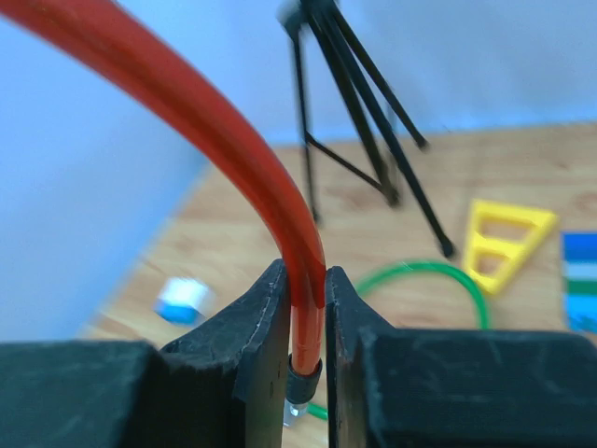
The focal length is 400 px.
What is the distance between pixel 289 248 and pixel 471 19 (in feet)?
1.781

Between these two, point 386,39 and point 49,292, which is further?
point 49,292

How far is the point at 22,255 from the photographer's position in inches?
27.55

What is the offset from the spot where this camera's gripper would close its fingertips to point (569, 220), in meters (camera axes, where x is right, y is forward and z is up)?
(0.311, 0.293, 0.021)

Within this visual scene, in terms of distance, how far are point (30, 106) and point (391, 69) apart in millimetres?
604

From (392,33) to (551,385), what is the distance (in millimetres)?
636

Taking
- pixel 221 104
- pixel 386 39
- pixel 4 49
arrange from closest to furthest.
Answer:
pixel 221 104, pixel 386 39, pixel 4 49

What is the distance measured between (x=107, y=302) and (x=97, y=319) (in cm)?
3.4

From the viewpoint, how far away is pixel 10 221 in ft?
2.242

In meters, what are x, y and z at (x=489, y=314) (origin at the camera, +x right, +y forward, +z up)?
(0.205, 0.416, -0.096)

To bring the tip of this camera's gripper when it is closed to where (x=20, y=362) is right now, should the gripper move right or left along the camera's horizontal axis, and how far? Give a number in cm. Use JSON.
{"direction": "left", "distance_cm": 2.7}

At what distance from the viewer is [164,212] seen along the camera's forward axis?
90.8 centimetres

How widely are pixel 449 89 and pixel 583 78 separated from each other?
7.00 inches

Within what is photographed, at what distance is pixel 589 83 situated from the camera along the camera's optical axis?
50.7 centimetres

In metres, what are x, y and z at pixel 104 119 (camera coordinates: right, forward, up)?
(-0.374, 0.793, 0.203)

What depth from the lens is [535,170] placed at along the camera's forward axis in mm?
512

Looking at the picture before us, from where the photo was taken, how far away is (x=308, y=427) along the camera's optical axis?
0.428 meters

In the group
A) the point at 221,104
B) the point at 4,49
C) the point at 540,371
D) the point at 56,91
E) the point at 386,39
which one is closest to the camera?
the point at 540,371

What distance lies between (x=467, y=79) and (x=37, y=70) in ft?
2.320

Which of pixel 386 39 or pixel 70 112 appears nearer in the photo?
pixel 386 39

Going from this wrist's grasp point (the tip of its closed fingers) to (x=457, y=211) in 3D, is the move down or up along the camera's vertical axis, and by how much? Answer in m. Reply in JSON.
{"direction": "up", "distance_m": 0.034}

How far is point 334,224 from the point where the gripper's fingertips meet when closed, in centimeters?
47.1

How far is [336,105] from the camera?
2.383ft

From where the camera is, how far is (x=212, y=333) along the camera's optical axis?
0.082m

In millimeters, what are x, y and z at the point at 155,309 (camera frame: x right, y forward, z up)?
(-234, 674, -140)

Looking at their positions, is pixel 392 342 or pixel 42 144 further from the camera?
pixel 42 144

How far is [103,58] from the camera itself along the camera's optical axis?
0.231 feet
